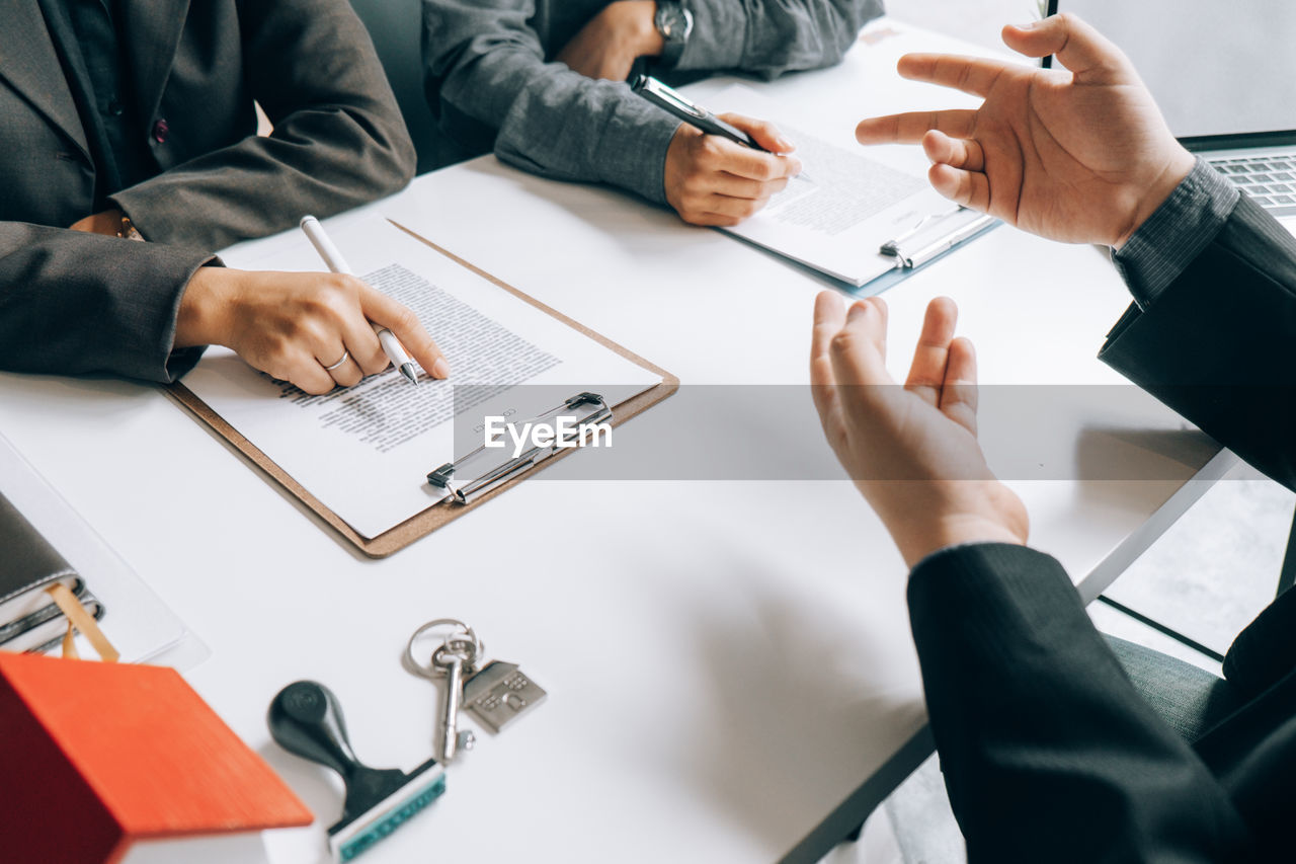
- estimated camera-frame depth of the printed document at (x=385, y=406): 67 centimetres.
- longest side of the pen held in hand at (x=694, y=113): 14 centimetres.
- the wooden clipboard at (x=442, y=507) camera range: 60 centimetres.
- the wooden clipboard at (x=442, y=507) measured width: 22 centimetres.
